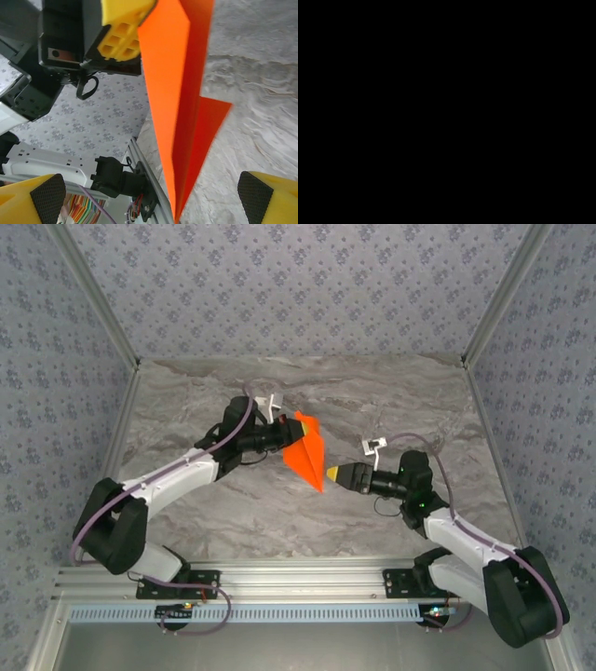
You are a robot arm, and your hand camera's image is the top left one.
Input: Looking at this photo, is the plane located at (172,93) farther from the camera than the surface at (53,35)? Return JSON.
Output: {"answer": false}
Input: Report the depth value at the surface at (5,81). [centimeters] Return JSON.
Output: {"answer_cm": 64.6}
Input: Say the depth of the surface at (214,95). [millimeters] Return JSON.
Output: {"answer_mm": 368}
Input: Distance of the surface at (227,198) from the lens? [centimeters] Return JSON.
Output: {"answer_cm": 25.6}
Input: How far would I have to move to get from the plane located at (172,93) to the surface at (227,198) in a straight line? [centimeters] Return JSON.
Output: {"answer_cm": 22.2}
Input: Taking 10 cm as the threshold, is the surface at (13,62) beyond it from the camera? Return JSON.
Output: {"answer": true}
